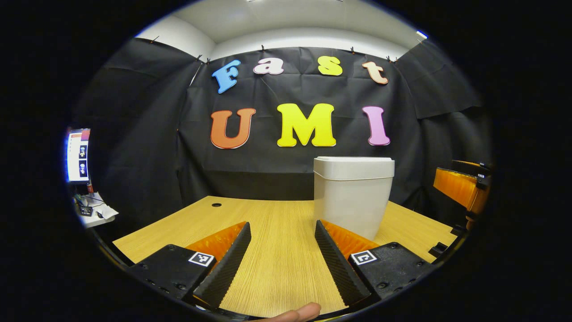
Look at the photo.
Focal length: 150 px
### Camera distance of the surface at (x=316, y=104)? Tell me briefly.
Looks like 766 millimeters.

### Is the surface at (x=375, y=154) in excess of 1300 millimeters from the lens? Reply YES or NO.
NO

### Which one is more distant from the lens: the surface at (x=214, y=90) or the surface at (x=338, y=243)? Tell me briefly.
the surface at (x=214, y=90)

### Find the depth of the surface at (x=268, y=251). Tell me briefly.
Depth: 331 millimeters.

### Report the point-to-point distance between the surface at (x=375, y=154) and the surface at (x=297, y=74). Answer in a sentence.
That's roughly 766 millimeters.

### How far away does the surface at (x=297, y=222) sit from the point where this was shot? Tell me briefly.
About 508 millimeters from the camera.

